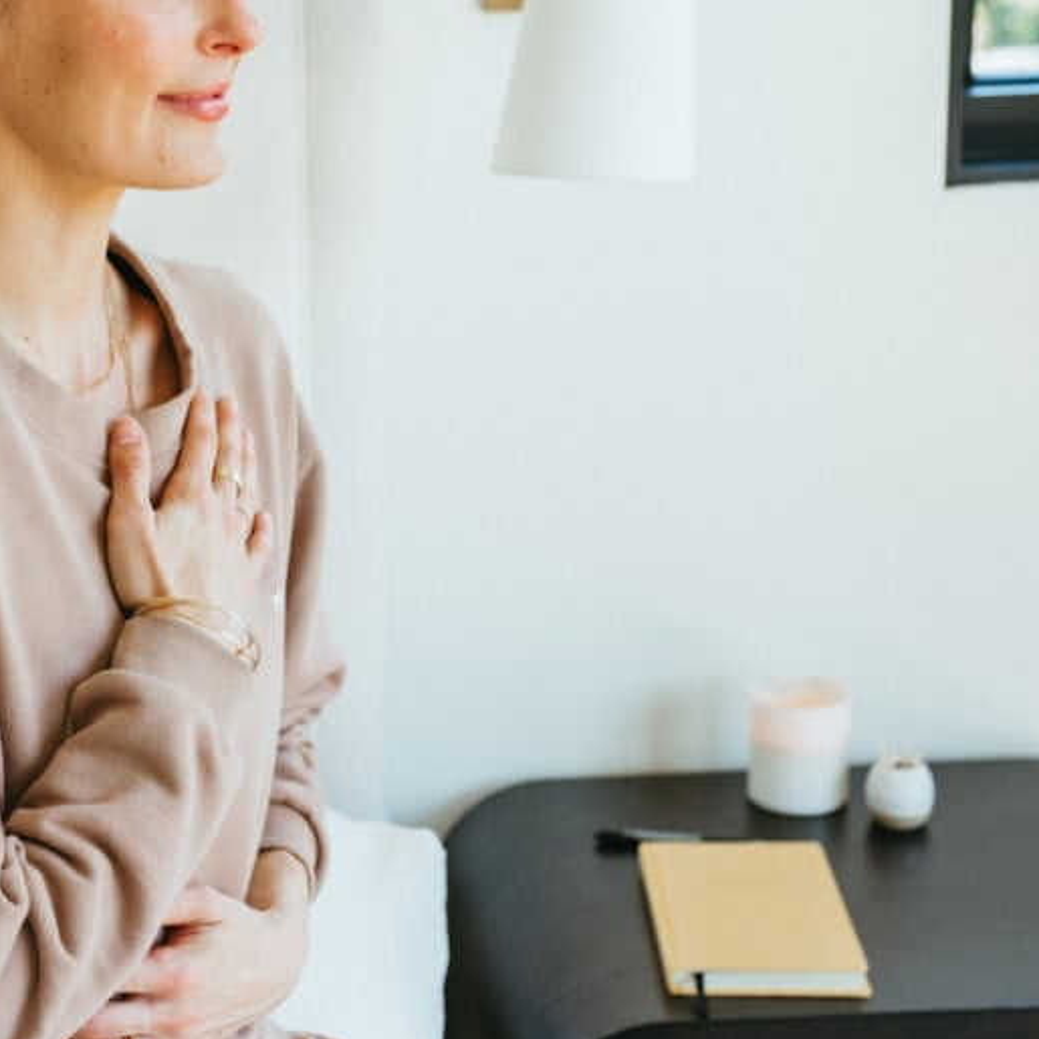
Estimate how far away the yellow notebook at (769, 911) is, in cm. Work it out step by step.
Opposite edges: (650, 922), (853, 922)
Real size across the view ≈ 16.0 cm
Size in pixels = 853 − 650 = 203 px
Focal length ≈ 1990 px
Distance = focal length × real size / size in pixels = 1990 × 16.0 / 203 = 156.8 cm
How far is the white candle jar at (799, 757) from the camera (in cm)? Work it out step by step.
Opposite edges: (801, 680), (801, 817)
Real size across the view ≈ 12.2 cm
Size in pixels = 817 − 680 = 137 px
Distance = focal length × real size / size in pixels = 1990 × 12.2 / 137 = 177.2 cm
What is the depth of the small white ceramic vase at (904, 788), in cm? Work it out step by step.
Opposite edges: (899, 753), (899, 833)
Real size across the view ≈ 6.9 cm
Size in pixels = 833 − 753 = 80 px
Distance = focal length × real size / size in pixels = 1990 × 6.9 / 80 = 171.6 cm
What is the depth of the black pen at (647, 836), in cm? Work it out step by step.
Opposite edges: (594, 843), (724, 838)
Real size across the view ≈ 11.5 cm
Size in pixels = √((724 − 594)² + (843 − 838)²) = 130 px
Distance = focal length × real size / size in pixels = 1990 × 11.5 / 130 = 176.0 cm
